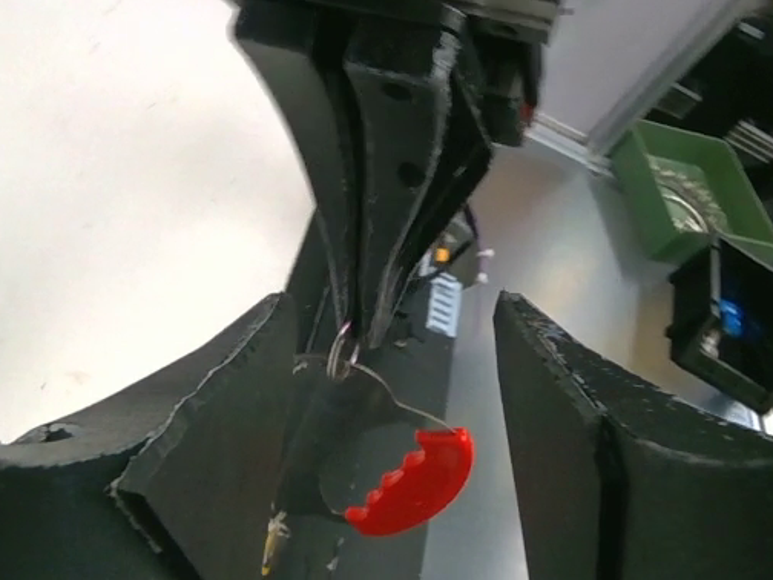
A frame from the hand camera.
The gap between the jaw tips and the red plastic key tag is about 13 cm.
